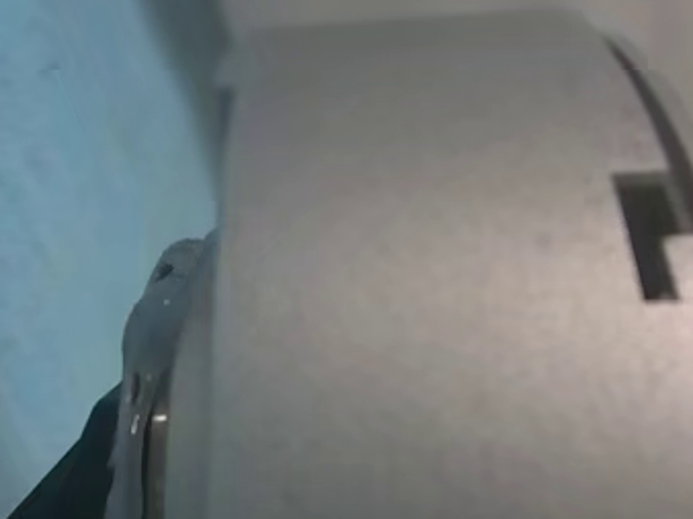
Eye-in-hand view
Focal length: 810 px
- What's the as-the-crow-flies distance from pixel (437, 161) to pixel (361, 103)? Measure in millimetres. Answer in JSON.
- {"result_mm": 9}
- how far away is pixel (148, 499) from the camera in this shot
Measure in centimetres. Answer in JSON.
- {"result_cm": 6.4}
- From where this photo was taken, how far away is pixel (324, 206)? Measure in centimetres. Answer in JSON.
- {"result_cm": 6.4}
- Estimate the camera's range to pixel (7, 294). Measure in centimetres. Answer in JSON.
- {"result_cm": 19.7}
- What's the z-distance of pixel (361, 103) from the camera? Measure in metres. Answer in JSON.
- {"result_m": 0.070}
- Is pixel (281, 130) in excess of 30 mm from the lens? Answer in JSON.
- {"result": true}
